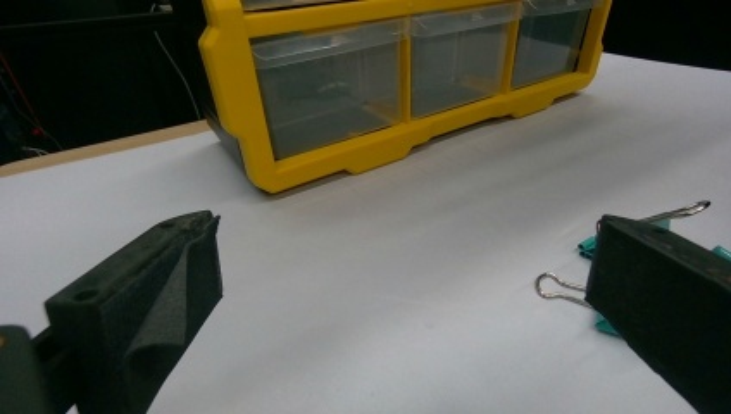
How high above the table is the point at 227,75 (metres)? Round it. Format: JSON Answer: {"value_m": 0.09}
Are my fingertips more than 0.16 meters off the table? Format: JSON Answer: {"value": false}
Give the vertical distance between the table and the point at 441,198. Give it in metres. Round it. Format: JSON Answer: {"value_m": 0.00}
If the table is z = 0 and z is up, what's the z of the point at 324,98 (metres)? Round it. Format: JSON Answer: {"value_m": 0.06}
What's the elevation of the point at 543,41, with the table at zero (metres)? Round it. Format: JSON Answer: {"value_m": 0.07}
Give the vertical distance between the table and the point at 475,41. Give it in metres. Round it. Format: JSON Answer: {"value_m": 0.08}
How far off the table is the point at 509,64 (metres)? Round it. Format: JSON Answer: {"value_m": 0.06}
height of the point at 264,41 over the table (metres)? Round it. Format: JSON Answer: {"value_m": 0.11}
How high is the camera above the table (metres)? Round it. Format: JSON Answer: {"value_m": 0.14}
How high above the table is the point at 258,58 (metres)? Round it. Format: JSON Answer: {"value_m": 0.10}
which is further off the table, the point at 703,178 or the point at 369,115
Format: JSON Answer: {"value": "point at 369,115"}
